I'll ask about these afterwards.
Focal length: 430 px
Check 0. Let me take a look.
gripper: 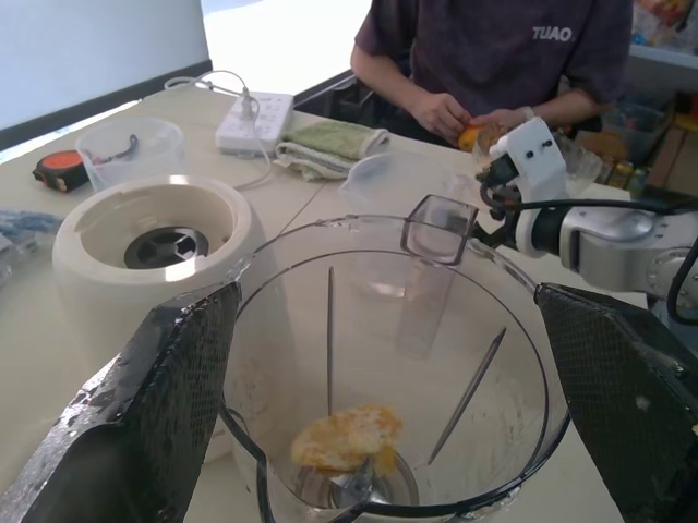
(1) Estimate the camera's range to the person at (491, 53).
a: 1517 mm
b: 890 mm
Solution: b
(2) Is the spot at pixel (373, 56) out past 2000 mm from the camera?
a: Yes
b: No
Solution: b
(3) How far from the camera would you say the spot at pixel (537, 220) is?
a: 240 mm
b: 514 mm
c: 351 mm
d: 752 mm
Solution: c
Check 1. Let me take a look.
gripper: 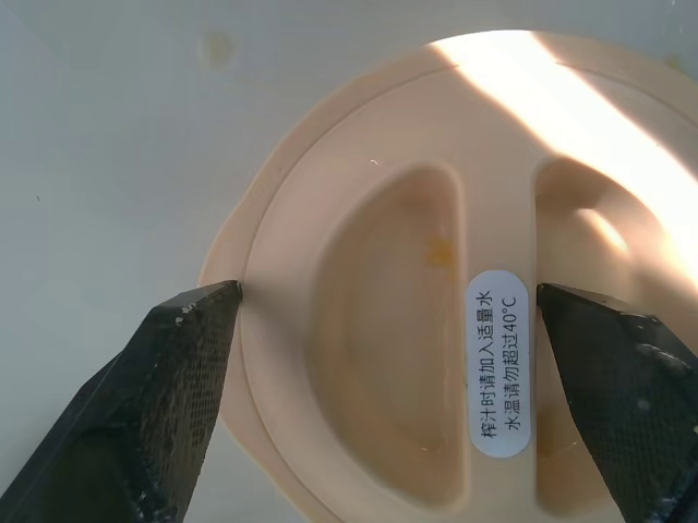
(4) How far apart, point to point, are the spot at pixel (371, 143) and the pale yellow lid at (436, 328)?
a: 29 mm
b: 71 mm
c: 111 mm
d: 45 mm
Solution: d
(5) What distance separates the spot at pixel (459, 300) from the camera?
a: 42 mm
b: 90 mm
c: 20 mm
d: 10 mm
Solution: b
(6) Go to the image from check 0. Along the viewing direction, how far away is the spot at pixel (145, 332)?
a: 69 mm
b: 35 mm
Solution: a
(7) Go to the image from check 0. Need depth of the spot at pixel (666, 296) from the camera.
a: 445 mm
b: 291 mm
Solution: b
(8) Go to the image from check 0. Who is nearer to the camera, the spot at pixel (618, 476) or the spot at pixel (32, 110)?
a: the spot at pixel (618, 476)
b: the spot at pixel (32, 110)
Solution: a
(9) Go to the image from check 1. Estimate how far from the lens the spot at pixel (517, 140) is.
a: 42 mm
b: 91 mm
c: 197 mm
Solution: b
